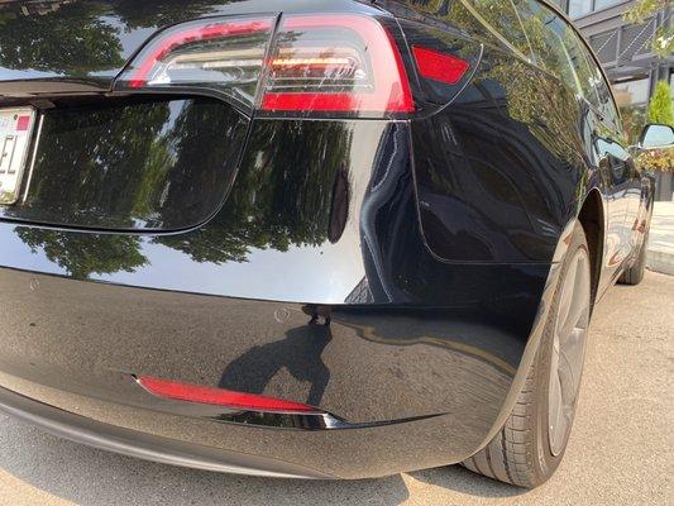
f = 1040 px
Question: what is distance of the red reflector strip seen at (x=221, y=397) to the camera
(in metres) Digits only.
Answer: 1.777

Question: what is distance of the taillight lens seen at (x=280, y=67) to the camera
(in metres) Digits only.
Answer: 1.745

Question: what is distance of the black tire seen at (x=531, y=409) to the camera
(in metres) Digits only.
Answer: 2.092

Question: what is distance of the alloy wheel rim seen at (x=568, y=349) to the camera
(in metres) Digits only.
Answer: 2.484

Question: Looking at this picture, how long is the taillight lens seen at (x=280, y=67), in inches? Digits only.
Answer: 18.0

